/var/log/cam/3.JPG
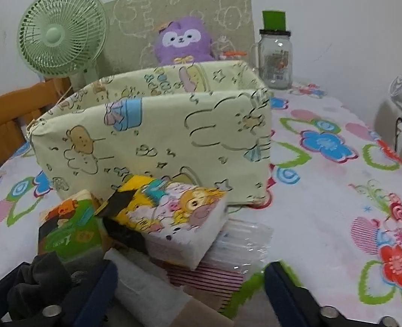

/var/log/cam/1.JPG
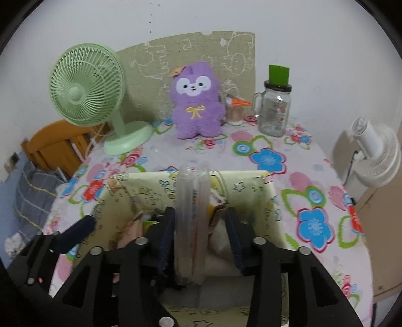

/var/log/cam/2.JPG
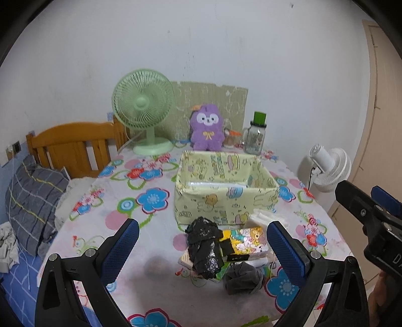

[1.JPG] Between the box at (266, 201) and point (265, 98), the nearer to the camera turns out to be the box at (266, 201).
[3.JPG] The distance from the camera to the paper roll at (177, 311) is 9.8 centimeters.
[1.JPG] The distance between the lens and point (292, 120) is 43.3 centimeters.
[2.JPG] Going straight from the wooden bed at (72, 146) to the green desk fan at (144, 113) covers 60.0 centimeters.
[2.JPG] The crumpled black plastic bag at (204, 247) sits 20.0 centimeters from the camera.
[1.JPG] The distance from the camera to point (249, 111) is 44.3 centimeters.
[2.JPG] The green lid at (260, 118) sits 56.8 centimeters from the camera.
